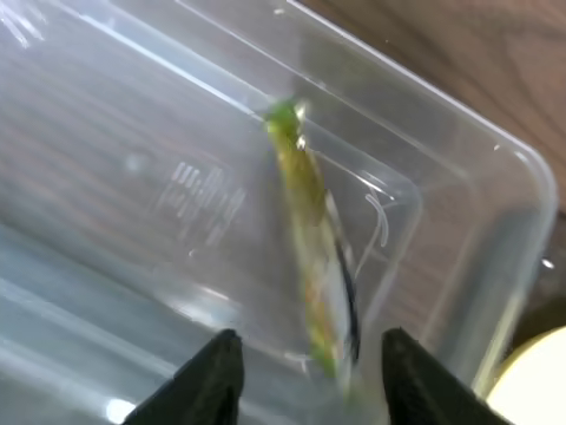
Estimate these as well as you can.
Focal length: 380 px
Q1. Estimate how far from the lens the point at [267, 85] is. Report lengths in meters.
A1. 0.227

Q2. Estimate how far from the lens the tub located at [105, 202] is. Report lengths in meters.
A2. 0.211

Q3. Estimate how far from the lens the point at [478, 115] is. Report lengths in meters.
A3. 0.238

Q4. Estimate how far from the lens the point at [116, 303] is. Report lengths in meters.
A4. 0.208

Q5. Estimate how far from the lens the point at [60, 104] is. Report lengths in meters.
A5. 0.214

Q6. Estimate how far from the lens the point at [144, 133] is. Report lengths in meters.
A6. 0.217

